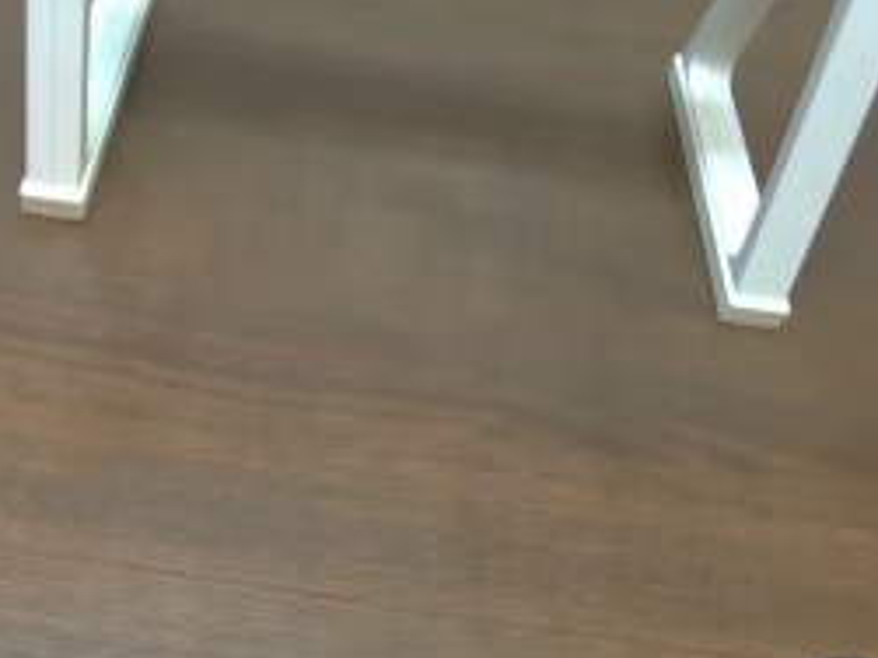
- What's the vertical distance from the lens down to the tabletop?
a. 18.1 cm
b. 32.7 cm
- b. 32.7 cm
